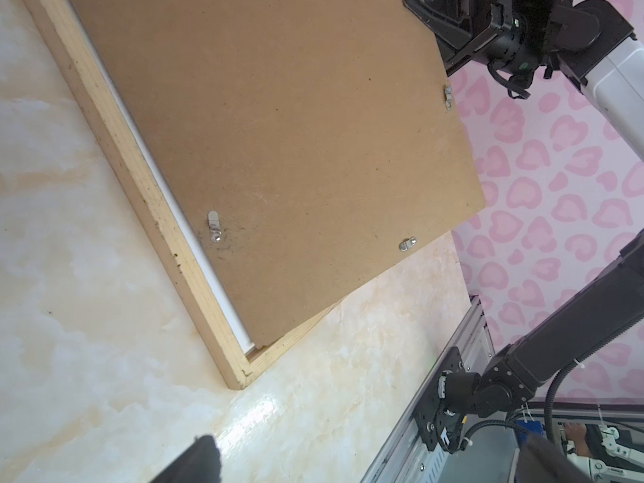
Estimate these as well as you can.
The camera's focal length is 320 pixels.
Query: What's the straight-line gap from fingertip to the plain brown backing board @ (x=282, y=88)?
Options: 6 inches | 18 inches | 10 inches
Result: 10 inches
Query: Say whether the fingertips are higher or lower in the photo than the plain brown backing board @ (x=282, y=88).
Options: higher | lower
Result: lower
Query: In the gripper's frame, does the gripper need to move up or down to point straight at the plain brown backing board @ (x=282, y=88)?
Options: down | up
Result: up
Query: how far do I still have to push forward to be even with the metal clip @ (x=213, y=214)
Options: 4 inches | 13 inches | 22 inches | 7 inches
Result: 7 inches
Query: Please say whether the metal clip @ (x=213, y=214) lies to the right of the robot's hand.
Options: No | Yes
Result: No
